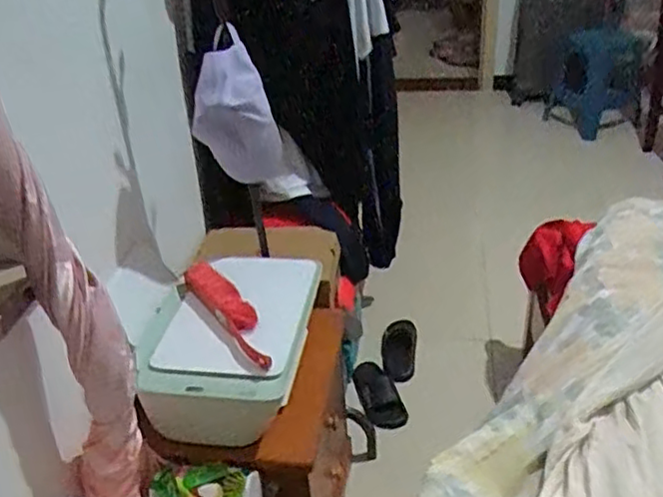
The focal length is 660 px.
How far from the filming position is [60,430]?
1.078 metres

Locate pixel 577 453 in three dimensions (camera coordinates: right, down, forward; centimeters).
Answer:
(39.4, 32.9, 105.8)

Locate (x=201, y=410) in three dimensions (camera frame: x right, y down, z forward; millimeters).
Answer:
(-222, 276, 1123)

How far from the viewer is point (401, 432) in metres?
1.865

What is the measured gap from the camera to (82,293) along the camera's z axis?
94.3 cm

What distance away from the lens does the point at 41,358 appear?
1.016m

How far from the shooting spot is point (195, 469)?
114.0cm

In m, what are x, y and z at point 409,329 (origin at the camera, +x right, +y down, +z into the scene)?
(0.246, 0.255, 2.071)

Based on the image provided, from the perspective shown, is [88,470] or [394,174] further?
[394,174]

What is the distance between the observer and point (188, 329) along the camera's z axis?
1.212 metres

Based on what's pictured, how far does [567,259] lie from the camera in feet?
4.806

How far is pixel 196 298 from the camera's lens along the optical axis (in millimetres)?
1299

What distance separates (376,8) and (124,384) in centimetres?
99.0

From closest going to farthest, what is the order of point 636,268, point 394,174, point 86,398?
point 86,398, point 636,268, point 394,174

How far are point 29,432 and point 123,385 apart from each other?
0.187 m

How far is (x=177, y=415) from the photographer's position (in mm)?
1123

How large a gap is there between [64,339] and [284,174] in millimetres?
736

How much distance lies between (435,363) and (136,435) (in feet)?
3.683

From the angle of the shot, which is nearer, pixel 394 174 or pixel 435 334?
pixel 394 174

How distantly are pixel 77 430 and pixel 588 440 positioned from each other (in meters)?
0.830

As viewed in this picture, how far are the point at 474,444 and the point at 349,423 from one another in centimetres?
61.1

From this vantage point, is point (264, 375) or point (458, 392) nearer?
point (264, 375)

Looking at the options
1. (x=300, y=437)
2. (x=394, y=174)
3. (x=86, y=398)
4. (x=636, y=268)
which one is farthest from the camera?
(x=394, y=174)
